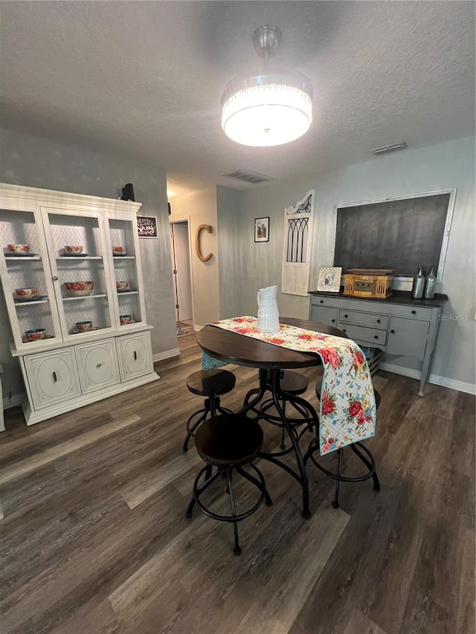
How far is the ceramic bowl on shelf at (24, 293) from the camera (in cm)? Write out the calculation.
Endpoints: (15, 293), (36, 292)
Physical span ≈ 18.9 cm
Apparent span = sqrt((36 - 15)^2 + (293 - 292)^2) = 21 px
Focal length ≈ 260 px
Depth = focal length * physical span / apparent span = 260 * 18.9 / 21 = 234.0 cm
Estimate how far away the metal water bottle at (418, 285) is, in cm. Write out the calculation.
Endpoints: (421, 266), (416, 299)
Physical span ≈ 34.3 cm
Apparent span = sqrt((421 - 416)^2 + (299 - 266)^2) = 33 px
Depth = focal length * physical span / apparent span = 260 * 34.3 / 33 = 270.2 cm
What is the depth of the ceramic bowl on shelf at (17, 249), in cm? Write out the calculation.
Endpoints: (6, 249), (29, 249)
Physical span ≈ 19.5 cm
Apparent span = 29 - 6 = 23 px
Depth = focal length * physical span / apparent span = 260 * 19.5 / 23 = 220.4 cm
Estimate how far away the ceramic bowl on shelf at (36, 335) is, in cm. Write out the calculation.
Endpoints: (25, 336), (45, 332)
Physical span ≈ 18.8 cm
Apparent span = sqrt((45 - 25)^2 + (336 - 332)^2) = 20 px
Depth = focal length * physical span / apparent span = 260 * 18.8 / 20 = 244.4 cm
